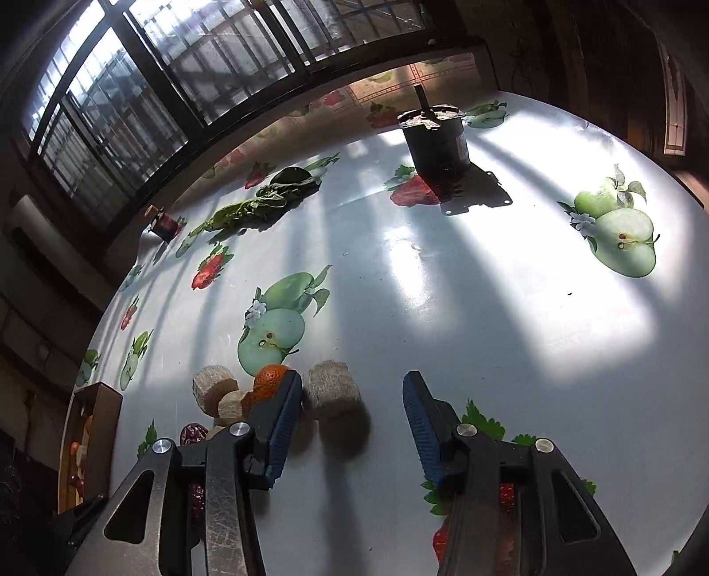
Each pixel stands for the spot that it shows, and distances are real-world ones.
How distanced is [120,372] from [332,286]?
357mm

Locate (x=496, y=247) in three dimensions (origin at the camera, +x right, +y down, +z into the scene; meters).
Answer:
(0.095, -0.038, 0.157)

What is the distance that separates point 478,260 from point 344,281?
0.094 m

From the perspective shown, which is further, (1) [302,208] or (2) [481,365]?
(1) [302,208]

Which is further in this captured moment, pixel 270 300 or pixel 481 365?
pixel 270 300

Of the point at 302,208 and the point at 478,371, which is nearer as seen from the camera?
the point at 478,371

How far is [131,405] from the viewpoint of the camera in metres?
0.226

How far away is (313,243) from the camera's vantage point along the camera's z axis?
240 millimetres

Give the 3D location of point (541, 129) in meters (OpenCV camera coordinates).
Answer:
(0.207, -0.192, 0.192)

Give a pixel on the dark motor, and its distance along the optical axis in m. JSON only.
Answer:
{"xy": [437, 141], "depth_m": 0.196}

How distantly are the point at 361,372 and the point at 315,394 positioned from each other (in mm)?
34

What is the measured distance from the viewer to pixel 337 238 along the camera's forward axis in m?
0.230

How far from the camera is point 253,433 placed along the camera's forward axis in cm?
7.6

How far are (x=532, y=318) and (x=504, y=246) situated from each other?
5.7cm

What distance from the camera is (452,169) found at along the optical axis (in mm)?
212

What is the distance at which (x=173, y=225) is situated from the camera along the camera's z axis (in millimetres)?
547

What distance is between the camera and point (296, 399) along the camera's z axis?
10.8cm

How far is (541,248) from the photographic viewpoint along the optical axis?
14.1cm

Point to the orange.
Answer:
(271,382)
